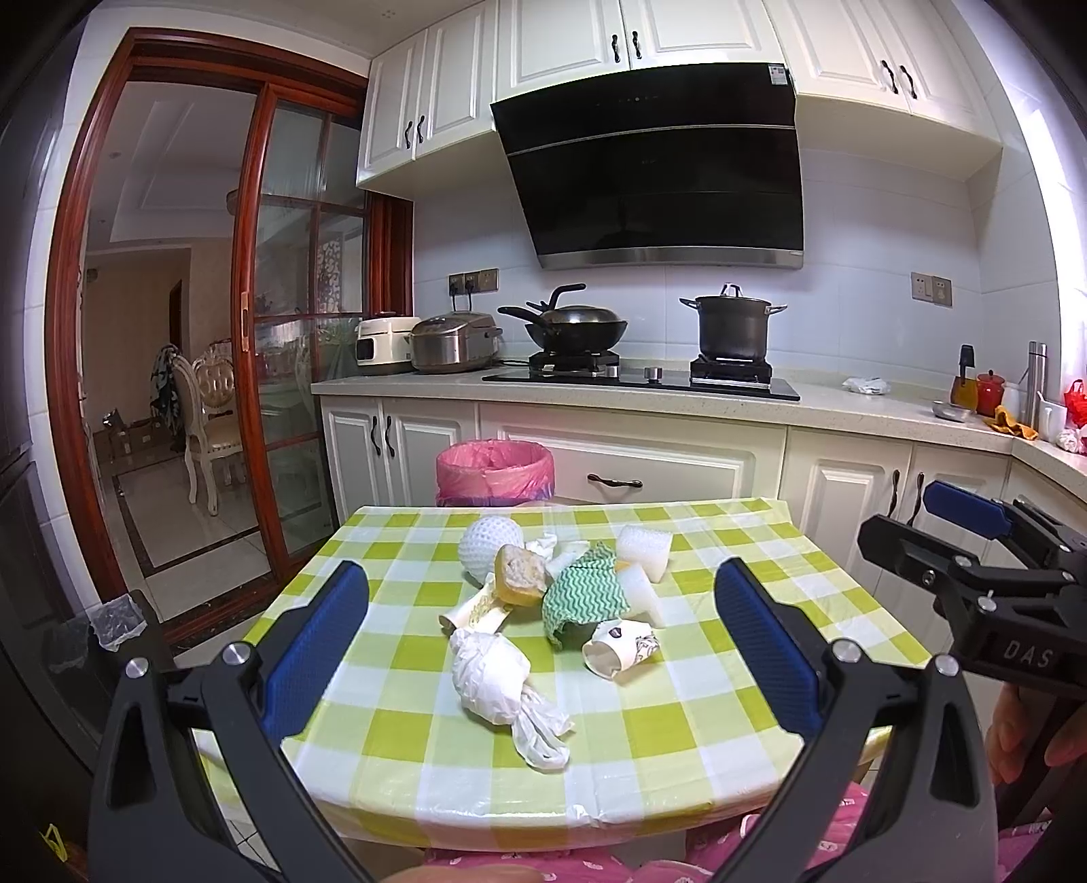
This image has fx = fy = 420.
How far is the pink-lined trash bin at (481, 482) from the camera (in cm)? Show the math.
Real size: about 23.3 cm
Edge pixels: (437, 473), (554, 473)
Size in the image = 554 - 437 = 117 px
Distance from the camera = focal length * real size / size in the image = 420 * 23.3 / 117 = 83.6 cm
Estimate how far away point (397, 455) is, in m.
1.262
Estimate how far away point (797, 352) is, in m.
1.146
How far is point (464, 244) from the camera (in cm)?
162.2
